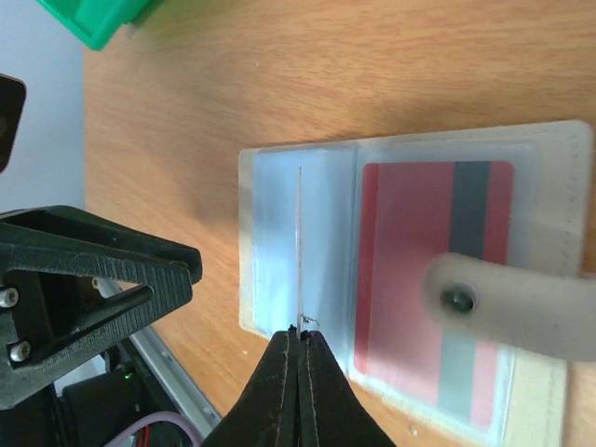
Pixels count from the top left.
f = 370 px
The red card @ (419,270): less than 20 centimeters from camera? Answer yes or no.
Yes

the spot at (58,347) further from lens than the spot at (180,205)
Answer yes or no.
No

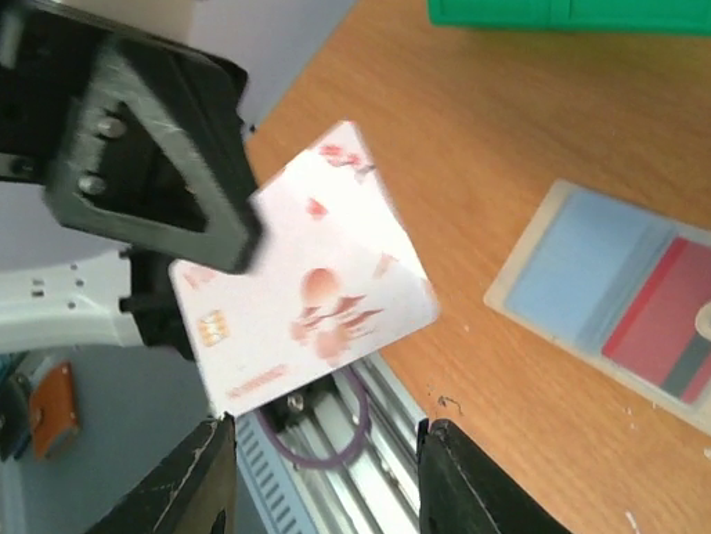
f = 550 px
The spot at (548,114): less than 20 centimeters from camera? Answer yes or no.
No

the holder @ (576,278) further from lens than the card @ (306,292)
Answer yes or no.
Yes

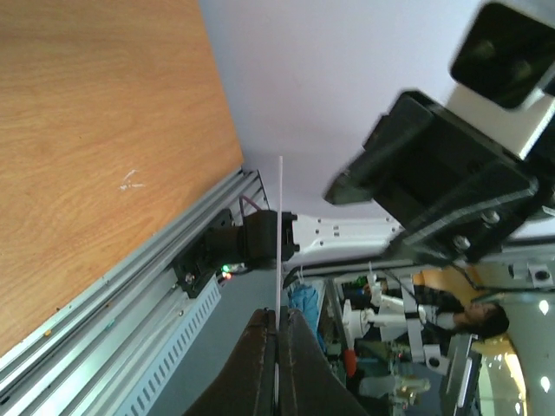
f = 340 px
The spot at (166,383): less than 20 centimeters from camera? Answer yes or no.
No

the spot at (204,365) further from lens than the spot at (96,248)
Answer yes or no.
Yes

